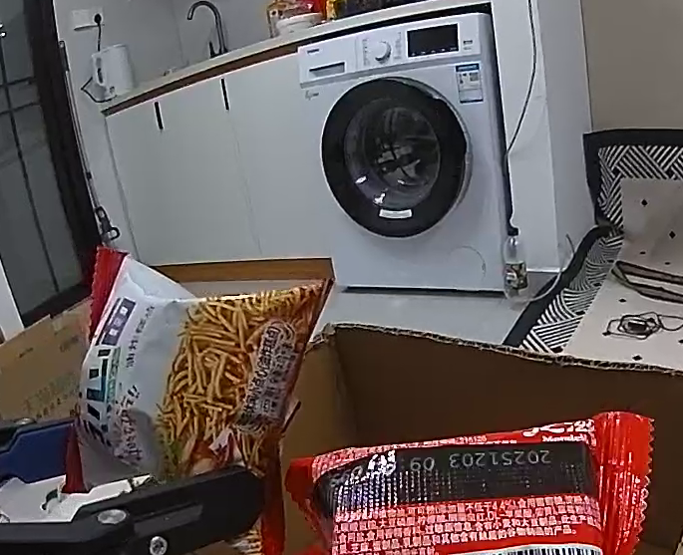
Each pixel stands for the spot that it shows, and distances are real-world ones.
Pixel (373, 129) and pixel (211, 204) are 1.02 meters apart.
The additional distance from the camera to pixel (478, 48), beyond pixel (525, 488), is 1.64 meters.
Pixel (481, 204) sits 1.91 meters from the camera.
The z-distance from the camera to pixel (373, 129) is 2.09 meters.
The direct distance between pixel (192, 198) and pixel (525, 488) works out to 2.91 meters.
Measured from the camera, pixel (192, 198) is 2.88 meters away.
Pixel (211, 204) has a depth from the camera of 2.81 meters.
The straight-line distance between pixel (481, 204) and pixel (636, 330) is 0.64 meters.
